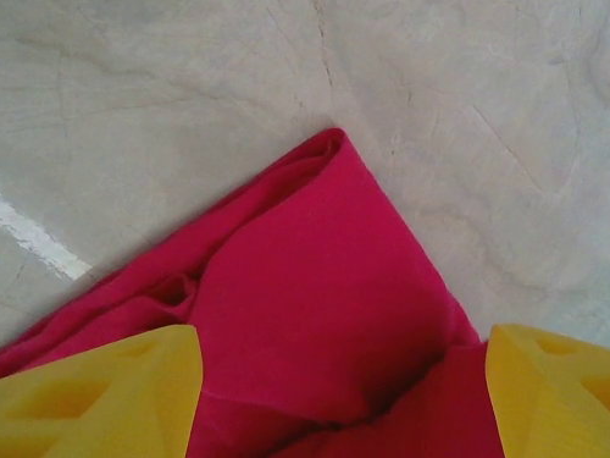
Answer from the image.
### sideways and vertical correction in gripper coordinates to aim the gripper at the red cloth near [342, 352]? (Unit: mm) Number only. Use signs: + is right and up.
[1, -129]

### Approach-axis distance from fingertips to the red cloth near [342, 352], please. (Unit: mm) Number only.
119

